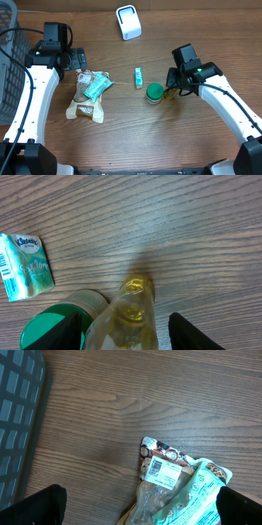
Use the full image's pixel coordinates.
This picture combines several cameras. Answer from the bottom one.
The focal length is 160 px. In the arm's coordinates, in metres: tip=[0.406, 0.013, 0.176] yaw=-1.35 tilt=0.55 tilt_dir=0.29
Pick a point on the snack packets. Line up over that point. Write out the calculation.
Snack packets: pixel (178, 486)
Spot straight below the gripper: (142, 468)
Gap right in the picture ≈ 0.055 m
Gap up in the picture ≈ -0.026 m
Picture right, in the arm's axes = (cos(yaw), sin(yaw)) = (cos(-1.35), sin(-1.35)) = (0.219, -0.976)
Picture up, in the arm's axes = (-sin(yaw), cos(yaw)) = (0.976, 0.219)
Move = gap right × picture right + gap up × picture up = 0.055 × (0.219, -0.976) + (-0.026) × (0.976, 0.219) = (-0.013, -0.059) m
Target = tip + move = (0.406, 0.013) + (-0.013, -0.059) = (0.393, -0.046) m
Length of the move = √((-0.013)² + (-0.059)²) = 0.060 m
Lined up already (within 0.02 m)? 0.060 ≥ 0.02, so no
